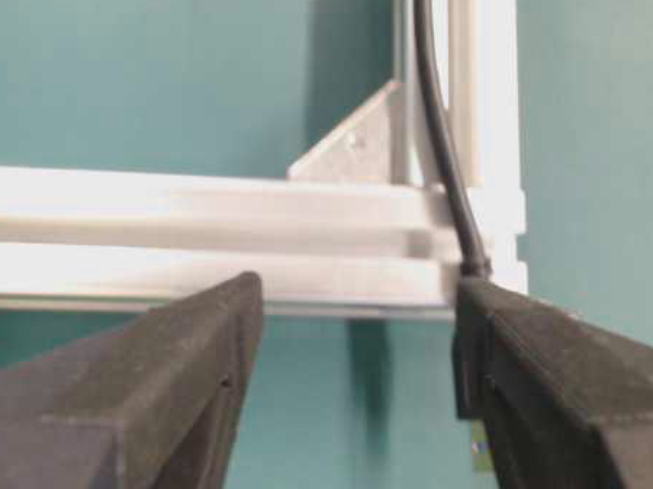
camera depth of pixel column 237, row 137:
10.2 inches
pixel column 357, row 154 / pixel column 237, row 137 distance:
1.6 inches
pixel column 47, row 51 depth from viewpoint:
10.2 inches
Euclidean distance pixel column 272, row 270 to pixel column 270, row 396:
1.6 inches
line length pixel column 47, row 51 to pixel column 308, row 125:
3.0 inches
